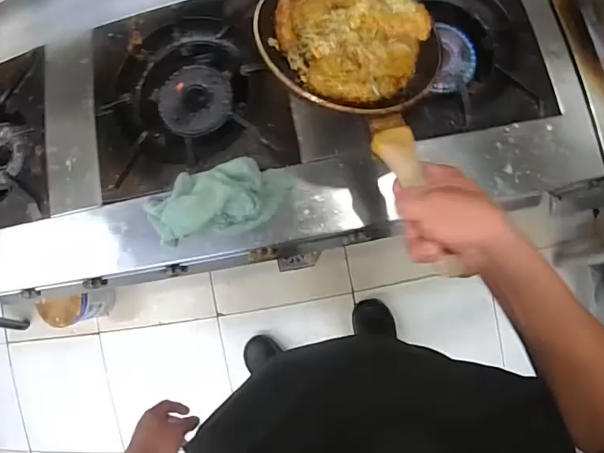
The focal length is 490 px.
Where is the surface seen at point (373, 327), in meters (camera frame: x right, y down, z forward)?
(0.198, 0.282, 1.327)

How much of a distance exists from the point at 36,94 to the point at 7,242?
256mm

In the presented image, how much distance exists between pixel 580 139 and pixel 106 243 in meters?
0.75

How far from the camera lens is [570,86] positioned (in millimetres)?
642

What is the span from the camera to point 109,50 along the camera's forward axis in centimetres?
70.3

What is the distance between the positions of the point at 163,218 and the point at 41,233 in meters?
0.25

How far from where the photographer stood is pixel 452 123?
0.65m

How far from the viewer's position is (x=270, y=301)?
4.480ft

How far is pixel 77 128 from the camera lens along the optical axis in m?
0.70

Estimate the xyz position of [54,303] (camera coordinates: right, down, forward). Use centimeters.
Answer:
(-66.0, 21.4, 117.5)

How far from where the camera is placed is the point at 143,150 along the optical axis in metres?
0.68

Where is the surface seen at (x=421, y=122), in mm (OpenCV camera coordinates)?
(166, -144, 653)

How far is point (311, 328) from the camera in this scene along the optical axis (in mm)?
1360

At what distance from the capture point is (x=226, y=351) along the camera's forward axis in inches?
54.16

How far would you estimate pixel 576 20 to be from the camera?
26.09 inches
